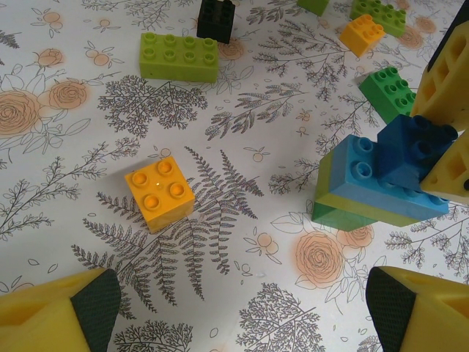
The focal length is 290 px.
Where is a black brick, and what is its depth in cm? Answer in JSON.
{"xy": [216, 17], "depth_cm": 26.0}
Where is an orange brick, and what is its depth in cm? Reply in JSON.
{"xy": [363, 33], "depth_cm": 29.0}
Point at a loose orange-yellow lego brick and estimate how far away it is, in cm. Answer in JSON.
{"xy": [159, 192], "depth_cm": 16.9}
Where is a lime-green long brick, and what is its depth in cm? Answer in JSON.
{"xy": [179, 56], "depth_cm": 23.5}
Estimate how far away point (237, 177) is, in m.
0.23
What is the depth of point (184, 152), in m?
0.22
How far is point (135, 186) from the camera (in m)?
0.17
